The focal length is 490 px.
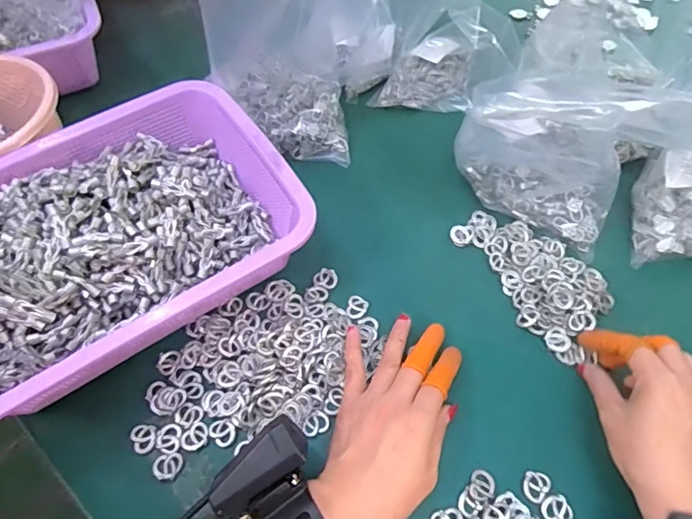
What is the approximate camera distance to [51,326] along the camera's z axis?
375mm

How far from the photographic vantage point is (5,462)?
3.483ft

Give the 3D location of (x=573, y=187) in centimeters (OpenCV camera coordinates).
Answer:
(21.6, -6.8, 46.3)

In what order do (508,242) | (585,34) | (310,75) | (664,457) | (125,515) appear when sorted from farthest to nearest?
(585,34) > (310,75) > (508,242) > (125,515) > (664,457)

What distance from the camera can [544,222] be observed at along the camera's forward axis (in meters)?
0.466

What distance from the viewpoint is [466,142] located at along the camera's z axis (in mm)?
479

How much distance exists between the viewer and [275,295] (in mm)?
439

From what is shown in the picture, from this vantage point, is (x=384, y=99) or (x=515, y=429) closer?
(x=515, y=429)

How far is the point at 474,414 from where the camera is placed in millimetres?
391

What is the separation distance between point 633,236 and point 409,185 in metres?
0.218

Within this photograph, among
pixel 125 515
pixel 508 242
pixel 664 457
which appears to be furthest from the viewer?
pixel 508 242

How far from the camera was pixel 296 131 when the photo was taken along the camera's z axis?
50.9 centimetres

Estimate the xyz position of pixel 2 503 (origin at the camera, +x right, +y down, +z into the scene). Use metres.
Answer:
(-0.702, 0.499, 1.030)

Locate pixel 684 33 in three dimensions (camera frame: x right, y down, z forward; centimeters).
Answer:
(40.8, -27.2, 58.4)

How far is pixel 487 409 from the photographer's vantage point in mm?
393

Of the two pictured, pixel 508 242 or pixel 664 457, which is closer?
pixel 664 457

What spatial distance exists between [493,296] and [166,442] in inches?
11.61

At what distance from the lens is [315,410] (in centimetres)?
38.8

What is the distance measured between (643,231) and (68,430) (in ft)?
1.707

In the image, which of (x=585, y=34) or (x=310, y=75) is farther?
(x=585, y=34)

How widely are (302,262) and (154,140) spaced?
0.179 meters

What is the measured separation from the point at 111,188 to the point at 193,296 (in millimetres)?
121

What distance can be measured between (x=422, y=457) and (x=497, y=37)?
418 millimetres
